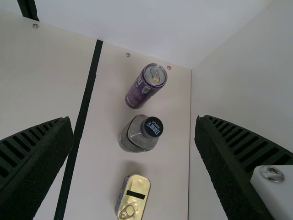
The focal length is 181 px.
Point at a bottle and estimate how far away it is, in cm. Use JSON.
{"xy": [137, 135], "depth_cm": 34.1}
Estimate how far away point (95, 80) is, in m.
0.49
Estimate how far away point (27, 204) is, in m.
0.07
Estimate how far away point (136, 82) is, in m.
0.41
